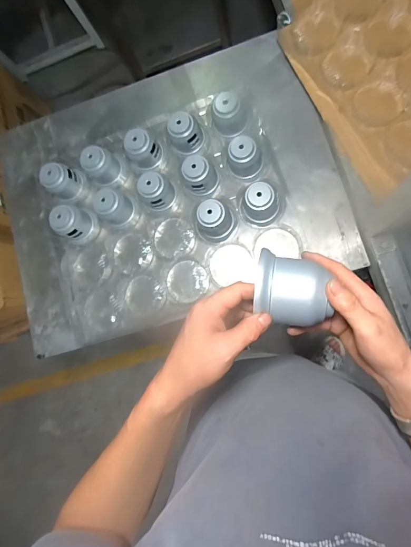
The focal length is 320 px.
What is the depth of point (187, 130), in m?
0.682
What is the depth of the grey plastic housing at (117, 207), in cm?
71.4
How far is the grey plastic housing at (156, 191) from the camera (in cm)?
71.5
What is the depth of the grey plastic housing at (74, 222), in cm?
73.0
